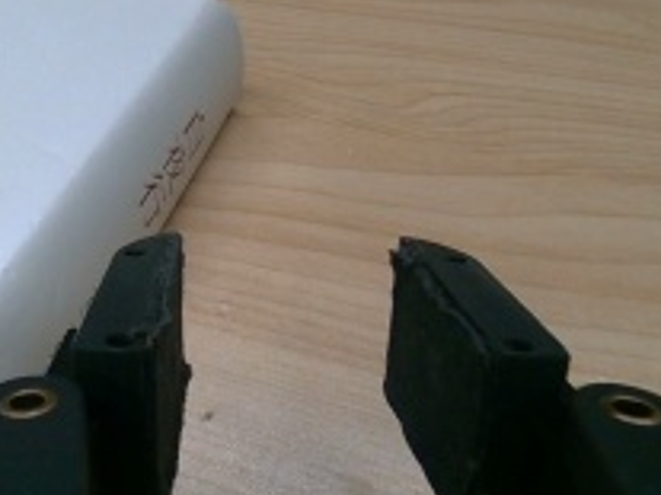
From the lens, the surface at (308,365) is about 15.2 cm away.
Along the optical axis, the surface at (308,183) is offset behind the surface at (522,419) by 11.7 cm.
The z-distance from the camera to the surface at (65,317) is 12.8 cm.
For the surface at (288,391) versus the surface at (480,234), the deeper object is the surface at (480,234).
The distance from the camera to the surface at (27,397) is 6.9 cm.
